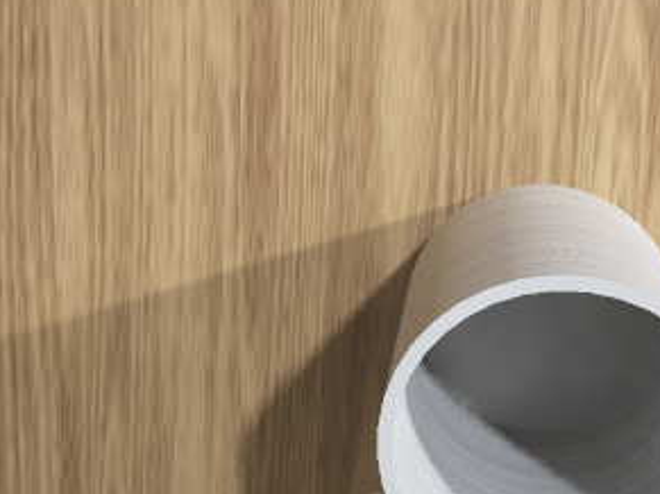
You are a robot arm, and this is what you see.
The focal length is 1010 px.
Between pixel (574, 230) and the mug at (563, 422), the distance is 3 inches.
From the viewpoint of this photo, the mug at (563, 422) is 11 inches away.
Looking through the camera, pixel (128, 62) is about 11 inches away.
